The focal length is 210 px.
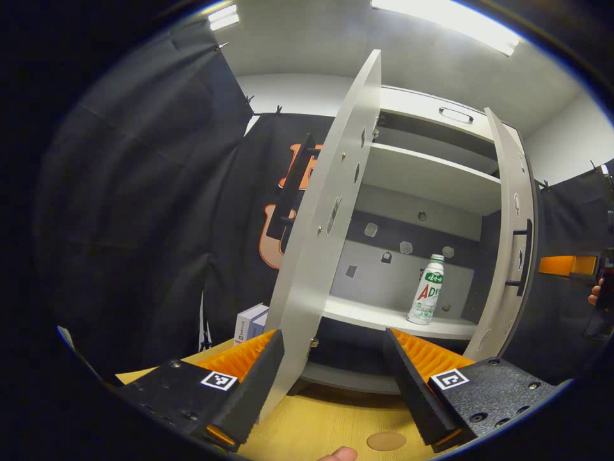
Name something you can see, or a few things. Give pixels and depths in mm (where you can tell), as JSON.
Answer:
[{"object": "desk", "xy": [336, 422]}, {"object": "bottle", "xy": [426, 289], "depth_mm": 385}]

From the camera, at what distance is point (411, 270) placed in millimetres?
570

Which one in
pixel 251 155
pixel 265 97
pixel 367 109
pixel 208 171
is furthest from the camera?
pixel 265 97

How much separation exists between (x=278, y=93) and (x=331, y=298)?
64.73 inches

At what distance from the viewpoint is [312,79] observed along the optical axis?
126.9 centimetres

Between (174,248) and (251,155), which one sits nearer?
(174,248)

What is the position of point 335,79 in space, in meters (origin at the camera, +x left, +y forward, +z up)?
(-0.175, 1.254, 1.445)

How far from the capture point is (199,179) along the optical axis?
0.696m

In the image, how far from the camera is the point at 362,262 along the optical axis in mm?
616

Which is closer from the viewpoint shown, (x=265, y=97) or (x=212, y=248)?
(x=212, y=248)

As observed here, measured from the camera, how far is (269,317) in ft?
0.508

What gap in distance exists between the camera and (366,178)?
635mm

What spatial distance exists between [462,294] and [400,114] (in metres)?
0.664

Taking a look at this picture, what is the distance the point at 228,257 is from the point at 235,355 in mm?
818

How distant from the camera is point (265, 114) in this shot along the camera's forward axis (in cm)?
101.5

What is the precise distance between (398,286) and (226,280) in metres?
0.709

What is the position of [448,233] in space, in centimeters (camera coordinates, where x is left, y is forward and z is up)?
(-46.8, 56.2, -1.0)

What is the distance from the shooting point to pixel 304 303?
8.26 inches
